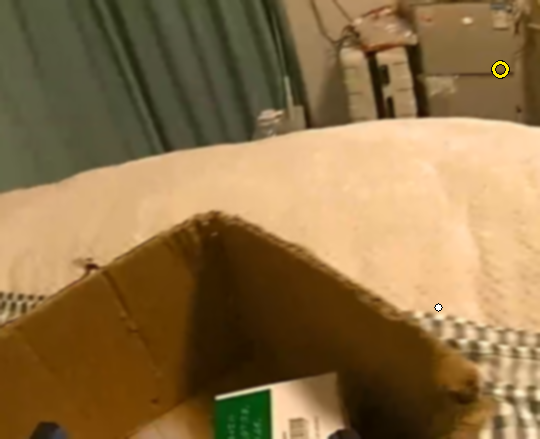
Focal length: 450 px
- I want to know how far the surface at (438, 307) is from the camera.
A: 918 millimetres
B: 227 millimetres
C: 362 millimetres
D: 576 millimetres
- C
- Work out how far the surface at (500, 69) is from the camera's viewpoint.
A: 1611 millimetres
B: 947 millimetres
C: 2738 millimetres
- A
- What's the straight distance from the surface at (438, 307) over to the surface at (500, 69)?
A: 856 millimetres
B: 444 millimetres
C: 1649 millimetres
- C
